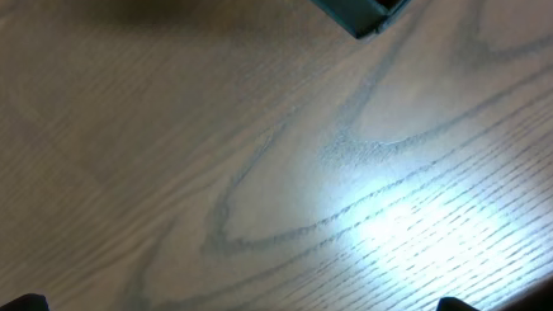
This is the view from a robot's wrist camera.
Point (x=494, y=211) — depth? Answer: 28.8 centimeters
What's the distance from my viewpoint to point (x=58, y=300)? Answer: 31.3 centimeters
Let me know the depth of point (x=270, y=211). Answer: 29.3 centimeters
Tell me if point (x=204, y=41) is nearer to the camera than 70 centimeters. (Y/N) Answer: Y
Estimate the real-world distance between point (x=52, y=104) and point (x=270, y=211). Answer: 17.3 centimeters
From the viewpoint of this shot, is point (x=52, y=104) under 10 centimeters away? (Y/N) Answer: N
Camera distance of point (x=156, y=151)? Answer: 28.5 centimeters
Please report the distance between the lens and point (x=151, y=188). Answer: 29.1 centimeters
